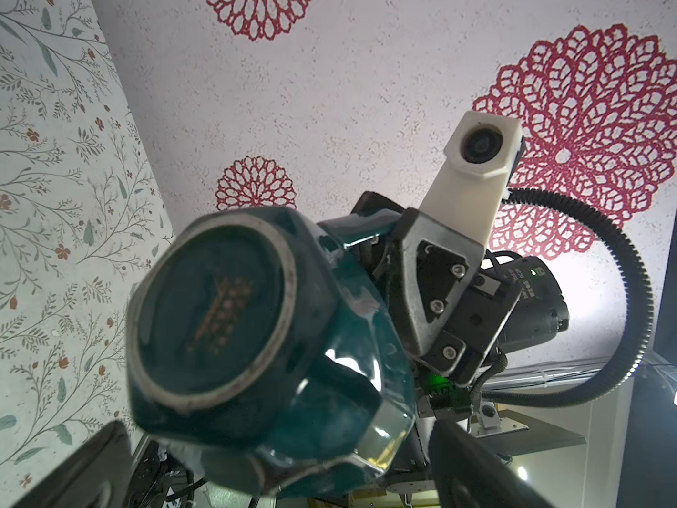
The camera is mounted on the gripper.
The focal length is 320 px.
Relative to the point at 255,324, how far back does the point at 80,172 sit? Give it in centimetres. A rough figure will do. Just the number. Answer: 30
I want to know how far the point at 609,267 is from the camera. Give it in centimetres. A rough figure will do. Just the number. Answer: 76
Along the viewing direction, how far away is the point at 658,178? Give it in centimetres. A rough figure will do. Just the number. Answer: 70
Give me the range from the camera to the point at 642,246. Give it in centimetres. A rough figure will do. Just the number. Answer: 75
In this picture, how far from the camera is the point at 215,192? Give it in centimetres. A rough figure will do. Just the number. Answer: 64
